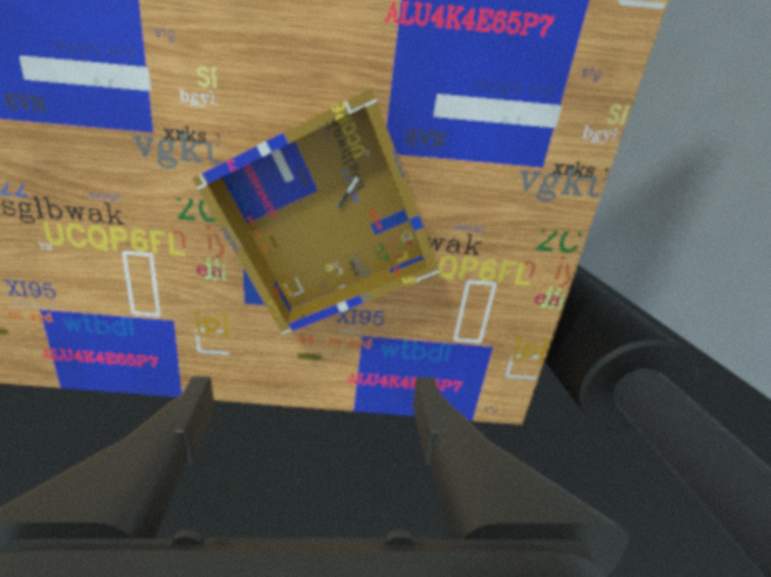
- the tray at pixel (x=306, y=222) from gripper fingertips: 19.8 cm
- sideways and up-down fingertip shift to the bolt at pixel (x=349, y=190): right 1.4 cm / up 2.1 cm
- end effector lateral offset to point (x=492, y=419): right 14.3 cm
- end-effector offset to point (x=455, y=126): right 8.3 cm / up 6.1 cm / forward 19.8 cm
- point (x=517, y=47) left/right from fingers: right 11.4 cm
